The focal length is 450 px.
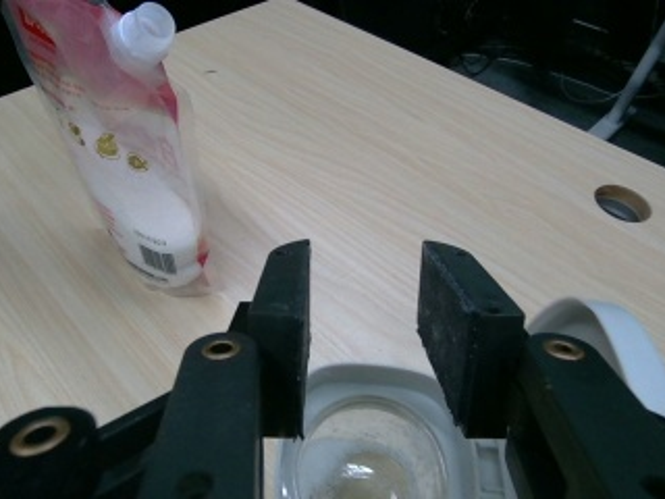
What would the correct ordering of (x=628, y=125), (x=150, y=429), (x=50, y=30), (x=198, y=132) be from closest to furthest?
(x=150, y=429), (x=50, y=30), (x=198, y=132), (x=628, y=125)

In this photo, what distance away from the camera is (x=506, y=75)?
1.720 m

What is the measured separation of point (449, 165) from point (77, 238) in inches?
13.17

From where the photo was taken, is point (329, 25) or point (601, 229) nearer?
point (601, 229)

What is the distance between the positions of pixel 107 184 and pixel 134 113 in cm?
5.4

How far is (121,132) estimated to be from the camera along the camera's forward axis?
22.4cm

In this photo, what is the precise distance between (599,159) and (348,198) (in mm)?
266

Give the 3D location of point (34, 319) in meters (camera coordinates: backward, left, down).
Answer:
(-0.311, 0.208, 0.049)

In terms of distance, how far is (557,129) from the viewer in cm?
48.3

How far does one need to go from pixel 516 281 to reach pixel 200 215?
0.789 feet

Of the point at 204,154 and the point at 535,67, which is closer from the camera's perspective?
the point at 204,154

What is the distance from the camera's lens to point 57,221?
368 millimetres

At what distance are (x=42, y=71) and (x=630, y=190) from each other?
0.473 meters

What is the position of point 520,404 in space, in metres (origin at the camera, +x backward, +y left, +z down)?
(-0.072, -0.030, 0.025)

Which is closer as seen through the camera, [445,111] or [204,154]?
[204,154]

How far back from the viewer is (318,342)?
31.1 cm

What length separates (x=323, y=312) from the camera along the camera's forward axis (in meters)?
0.325

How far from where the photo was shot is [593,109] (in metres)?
1.607

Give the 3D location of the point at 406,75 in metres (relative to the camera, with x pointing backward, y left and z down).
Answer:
(-0.539, -0.088, -0.207)

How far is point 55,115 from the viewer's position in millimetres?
234

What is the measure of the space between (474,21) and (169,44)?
1.899 metres

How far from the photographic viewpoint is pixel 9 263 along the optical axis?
33.9 cm

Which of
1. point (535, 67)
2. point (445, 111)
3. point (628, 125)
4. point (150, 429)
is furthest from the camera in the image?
point (535, 67)
